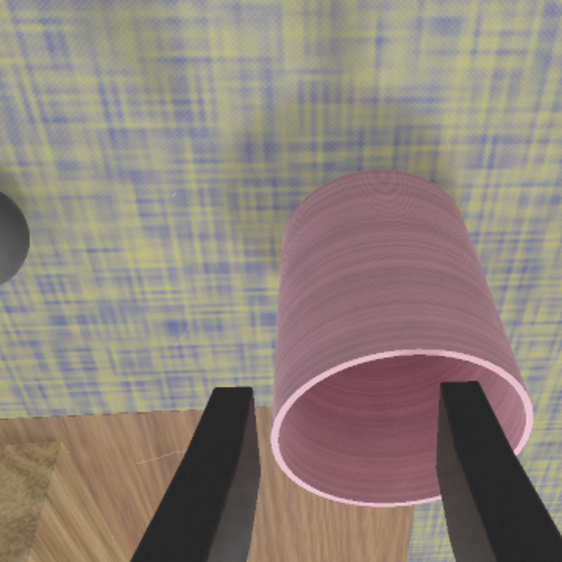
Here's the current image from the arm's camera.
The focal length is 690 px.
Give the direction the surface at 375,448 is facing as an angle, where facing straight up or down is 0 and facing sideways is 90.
88°
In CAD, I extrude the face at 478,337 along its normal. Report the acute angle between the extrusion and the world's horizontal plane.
1°
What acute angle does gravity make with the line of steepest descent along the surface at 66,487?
0°
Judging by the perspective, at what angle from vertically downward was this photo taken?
42°
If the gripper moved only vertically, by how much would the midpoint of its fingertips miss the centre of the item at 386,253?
3.6 centimeters
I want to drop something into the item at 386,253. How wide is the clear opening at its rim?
6.6 centimeters
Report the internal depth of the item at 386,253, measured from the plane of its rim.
7.7 centimeters
